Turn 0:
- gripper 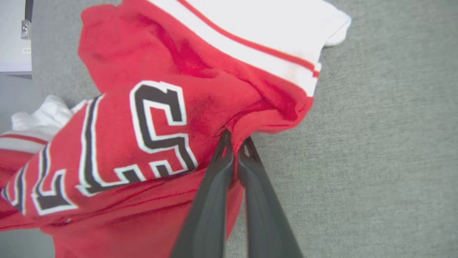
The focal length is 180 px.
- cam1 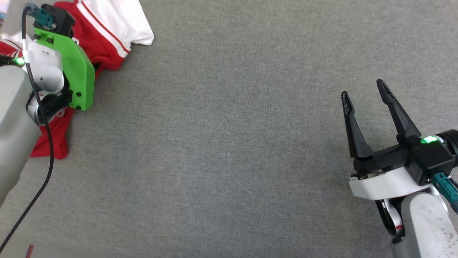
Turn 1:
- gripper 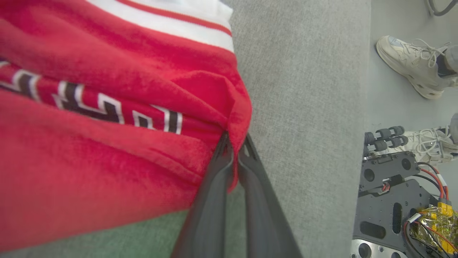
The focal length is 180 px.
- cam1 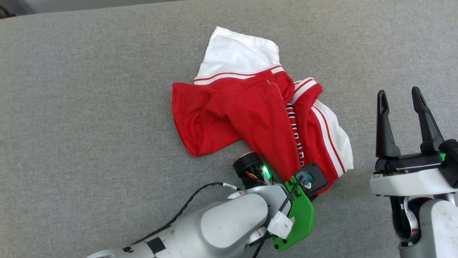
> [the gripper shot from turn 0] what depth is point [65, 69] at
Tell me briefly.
I'd estimate 15.4 centimeters.
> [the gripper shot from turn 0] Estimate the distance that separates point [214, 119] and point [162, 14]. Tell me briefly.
Somewhere around 7.0 centimeters.
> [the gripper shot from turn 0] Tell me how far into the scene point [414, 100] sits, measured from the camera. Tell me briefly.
Point [414, 100] sits about 10.9 centimeters away.
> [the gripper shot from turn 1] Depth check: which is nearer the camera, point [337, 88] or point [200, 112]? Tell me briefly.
Point [200, 112] is nearer the lens.
